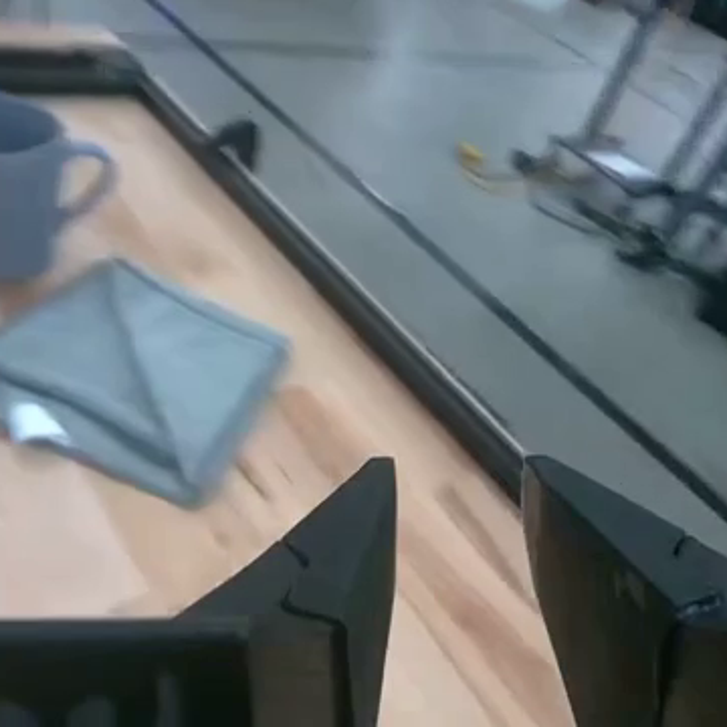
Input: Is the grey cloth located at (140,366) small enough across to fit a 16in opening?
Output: yes
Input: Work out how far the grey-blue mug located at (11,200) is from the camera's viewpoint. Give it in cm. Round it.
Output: 41cm
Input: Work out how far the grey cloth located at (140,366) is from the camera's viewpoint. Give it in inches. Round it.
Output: 16in
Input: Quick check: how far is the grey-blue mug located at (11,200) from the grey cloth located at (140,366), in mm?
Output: 132mm
